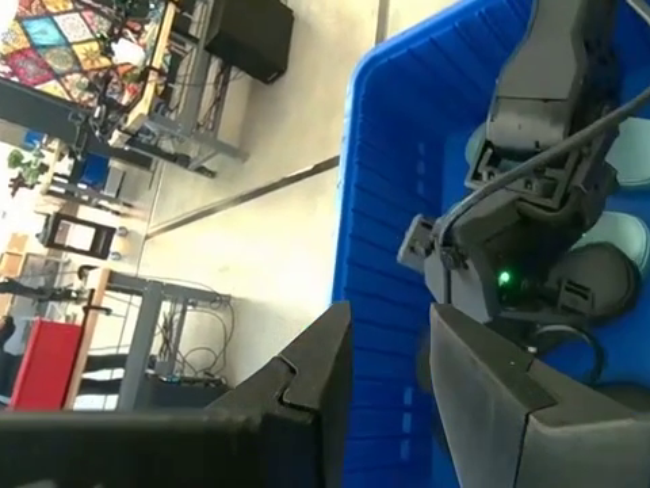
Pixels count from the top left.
**Question:** Give me the depth of the point at <44, 27>. In cm, please.
**Answer:** Roughly 367 cm

**Question:** Check the photo: how much farther is the point at <198, 190> than the point at <257, 119>? In cm, please.
**Answer:** Roughly 68 cm

**Question:** What's the camera depth reading for the point at <569, 454>? In cm, please.
**Answer:** Roughly 5 cm

**Question:** Depth check: is the point at <252, 350> in front of the point at <416, 167> from the camera's point of view?
**Answer:** No

**Question:** From the camera, how far is the point at <38, 331>? In cm, please.
**Answer:** Roughly 247 cm

**Question:** I'm wondering how far the point at <257, 119> is from the point at <416, 167>. In cm, please.
**Answer:** Roughly 343 cm

